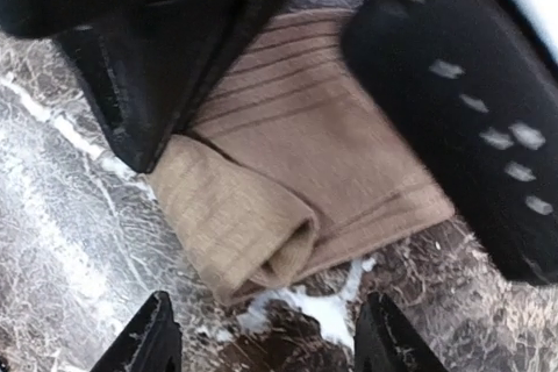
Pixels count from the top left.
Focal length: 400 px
Q: Is the ribbed tan fabric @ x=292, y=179 less than 8 cm from where the fingers end? Return a boolean.
A: True
